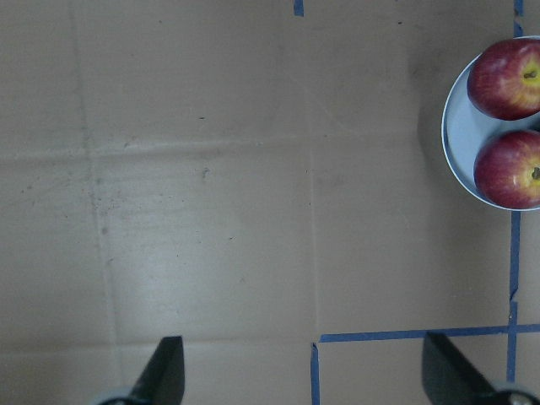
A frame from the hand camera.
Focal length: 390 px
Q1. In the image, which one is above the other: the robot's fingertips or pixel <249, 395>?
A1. the robot's fingertips

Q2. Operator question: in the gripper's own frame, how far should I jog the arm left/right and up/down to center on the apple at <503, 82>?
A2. 201 millimeters right, 149 millimeters up

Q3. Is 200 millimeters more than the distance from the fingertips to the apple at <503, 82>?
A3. nope

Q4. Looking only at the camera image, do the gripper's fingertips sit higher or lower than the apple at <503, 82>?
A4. lower

